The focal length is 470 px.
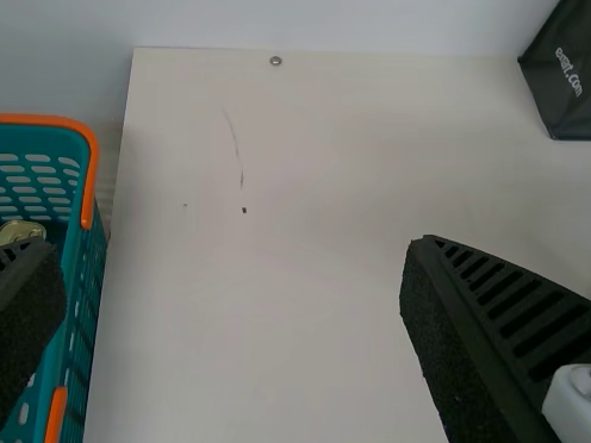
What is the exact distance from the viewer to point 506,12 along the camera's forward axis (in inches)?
21.23

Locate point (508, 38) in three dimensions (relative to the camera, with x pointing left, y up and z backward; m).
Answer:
(-0.257, 0.222, -0.571)

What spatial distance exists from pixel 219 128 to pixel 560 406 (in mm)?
456

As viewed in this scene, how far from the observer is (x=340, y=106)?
52.2 cm

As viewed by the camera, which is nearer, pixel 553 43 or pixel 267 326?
pixel 267 326

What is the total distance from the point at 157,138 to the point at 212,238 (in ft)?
0.423

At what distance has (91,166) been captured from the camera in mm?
366

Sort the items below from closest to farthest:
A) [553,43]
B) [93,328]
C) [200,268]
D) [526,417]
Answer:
[526,417] → [93,328] → [200,268] → [553,43]

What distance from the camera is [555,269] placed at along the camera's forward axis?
458 mm

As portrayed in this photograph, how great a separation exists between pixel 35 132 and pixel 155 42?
0.189 m

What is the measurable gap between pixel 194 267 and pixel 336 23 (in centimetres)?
32.2

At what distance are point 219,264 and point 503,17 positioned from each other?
0.432 m

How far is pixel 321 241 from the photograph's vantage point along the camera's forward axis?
0.443 metres

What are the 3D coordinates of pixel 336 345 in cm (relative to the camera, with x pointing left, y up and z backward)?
(-3.4, -10.5, -39.9)

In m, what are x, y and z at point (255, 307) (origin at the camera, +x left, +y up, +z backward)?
(0.035, -0.075, -0.405)

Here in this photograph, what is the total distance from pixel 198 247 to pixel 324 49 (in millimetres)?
296

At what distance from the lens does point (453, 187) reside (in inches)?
19.24

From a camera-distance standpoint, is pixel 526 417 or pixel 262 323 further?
pixel 262 323

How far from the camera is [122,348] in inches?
14.78

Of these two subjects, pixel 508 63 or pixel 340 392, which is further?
pixel 508 63

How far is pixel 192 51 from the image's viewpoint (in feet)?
1.759

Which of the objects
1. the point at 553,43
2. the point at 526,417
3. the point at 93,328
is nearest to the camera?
the point at 526,417

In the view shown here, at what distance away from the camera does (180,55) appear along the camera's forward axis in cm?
53.1
